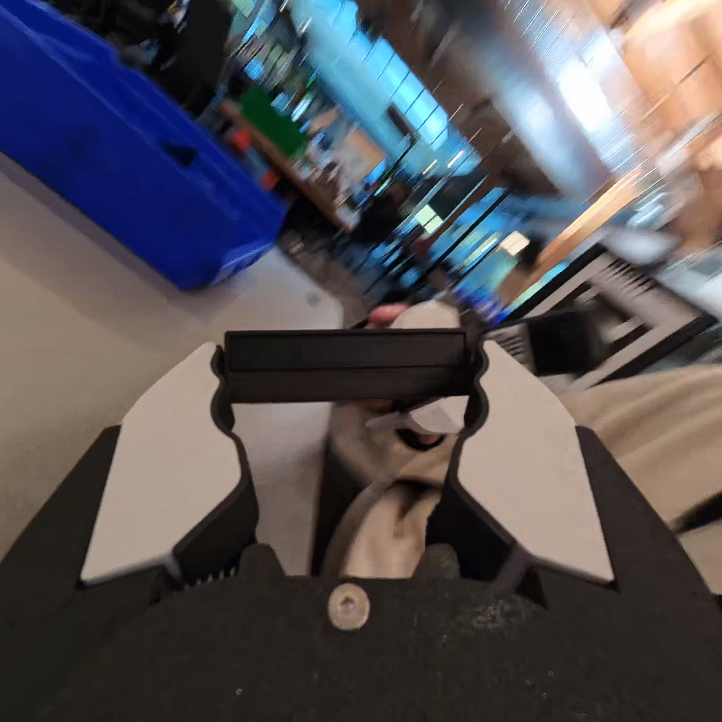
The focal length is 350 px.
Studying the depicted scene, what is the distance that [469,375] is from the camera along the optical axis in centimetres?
12.5

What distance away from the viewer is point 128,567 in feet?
0.18

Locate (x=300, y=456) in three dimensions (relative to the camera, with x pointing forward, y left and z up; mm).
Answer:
(313, 55, -87)

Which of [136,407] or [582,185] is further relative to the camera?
[582,185]

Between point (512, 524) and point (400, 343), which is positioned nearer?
point (512, 524)

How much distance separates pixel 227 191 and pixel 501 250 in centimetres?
341.5

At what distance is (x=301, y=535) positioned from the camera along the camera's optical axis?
253mm

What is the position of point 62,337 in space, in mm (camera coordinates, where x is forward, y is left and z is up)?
(223, 196, 15)

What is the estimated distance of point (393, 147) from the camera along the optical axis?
4536mm

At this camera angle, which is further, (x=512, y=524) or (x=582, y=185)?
(x=582, y=185)

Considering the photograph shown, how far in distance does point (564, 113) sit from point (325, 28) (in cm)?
306.7

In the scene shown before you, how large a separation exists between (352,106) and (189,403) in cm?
560.6

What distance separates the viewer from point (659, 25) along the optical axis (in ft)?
8.50

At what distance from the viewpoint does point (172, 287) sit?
1.149 feet

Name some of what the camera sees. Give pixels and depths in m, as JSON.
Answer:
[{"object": "pale table", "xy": [29, 355], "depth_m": 0.200}, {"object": "black rectangular block", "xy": [344, 368], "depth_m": 0.120}, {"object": "blue bin", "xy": [74, 131], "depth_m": 0.294}]

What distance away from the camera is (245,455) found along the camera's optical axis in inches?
3.02

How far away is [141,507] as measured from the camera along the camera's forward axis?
0.214ft

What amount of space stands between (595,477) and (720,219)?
4998 millimetres
